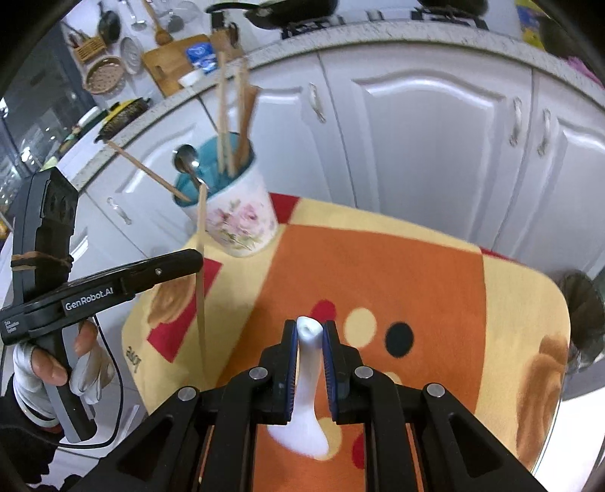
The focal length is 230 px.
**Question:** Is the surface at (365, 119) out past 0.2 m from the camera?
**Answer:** yes

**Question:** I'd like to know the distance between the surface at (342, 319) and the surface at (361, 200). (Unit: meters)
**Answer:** 0.531 m

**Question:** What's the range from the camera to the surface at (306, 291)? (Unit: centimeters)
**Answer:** 26.0 cm

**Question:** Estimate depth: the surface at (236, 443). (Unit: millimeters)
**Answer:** 46 mm

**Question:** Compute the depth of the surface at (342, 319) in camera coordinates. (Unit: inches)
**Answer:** 9.0 in

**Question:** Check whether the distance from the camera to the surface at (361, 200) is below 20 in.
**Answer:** no

